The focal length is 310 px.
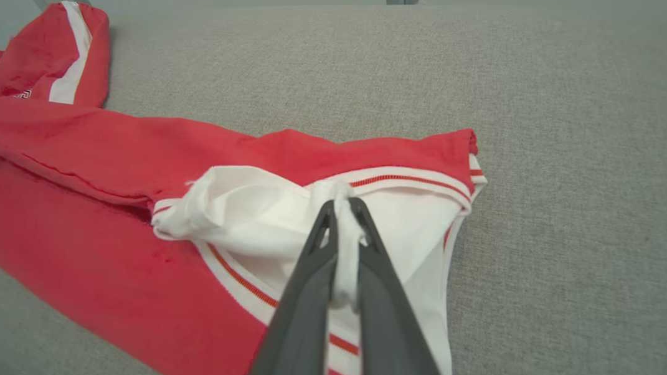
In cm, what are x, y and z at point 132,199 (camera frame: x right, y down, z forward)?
(-12.7, 0.7, 19.4)

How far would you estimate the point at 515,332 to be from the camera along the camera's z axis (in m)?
0.139

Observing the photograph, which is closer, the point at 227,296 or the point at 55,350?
the point at 227,296

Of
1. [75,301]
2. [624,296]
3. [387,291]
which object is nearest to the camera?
[387,291]

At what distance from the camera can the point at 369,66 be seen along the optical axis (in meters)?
0.270

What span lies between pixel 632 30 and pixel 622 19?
0.066 feet

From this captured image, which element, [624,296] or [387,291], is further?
[624,296]

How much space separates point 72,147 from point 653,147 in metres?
0.405

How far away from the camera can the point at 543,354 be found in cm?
13.3

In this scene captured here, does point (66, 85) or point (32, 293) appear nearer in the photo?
point (32, 293)

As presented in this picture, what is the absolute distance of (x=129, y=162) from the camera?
217mm

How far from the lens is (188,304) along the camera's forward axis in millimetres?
162

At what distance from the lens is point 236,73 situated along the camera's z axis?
0.299m

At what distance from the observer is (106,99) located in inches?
12.53

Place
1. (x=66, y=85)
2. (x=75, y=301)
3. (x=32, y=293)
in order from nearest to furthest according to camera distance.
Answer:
(x=75, y=301)
(x=32, y=293)
(x=66, y=85)

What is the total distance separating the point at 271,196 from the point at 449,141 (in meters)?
0.096

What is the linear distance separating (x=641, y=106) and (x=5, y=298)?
0.474m

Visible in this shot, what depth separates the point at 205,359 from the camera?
5.94 inches

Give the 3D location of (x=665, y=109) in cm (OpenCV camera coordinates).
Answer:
(22.6, -5.3, 19.9)

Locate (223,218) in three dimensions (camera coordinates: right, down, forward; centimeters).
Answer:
(-4.5, 1.3, 12.8)

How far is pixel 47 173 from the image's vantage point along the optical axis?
0.744 feet

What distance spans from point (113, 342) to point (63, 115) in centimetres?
19.5

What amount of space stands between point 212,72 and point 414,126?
21.4 cm
